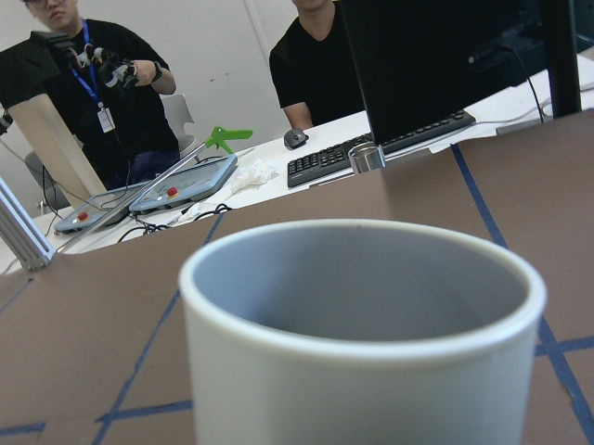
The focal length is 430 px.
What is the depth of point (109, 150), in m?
1.760
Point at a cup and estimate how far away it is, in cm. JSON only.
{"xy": [337, 331], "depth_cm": 14.2}
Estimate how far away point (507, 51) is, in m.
0.670
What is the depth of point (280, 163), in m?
1.185
